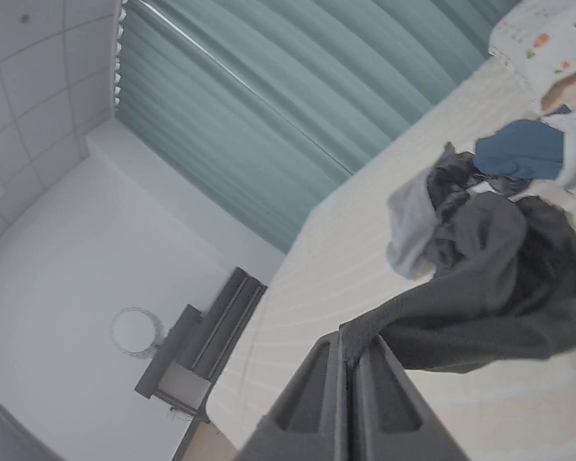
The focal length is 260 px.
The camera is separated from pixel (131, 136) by 289 cm.
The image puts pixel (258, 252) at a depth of 315 cm.
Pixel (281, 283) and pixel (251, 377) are 55 cm apart.
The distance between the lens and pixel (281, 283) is 139 cm.
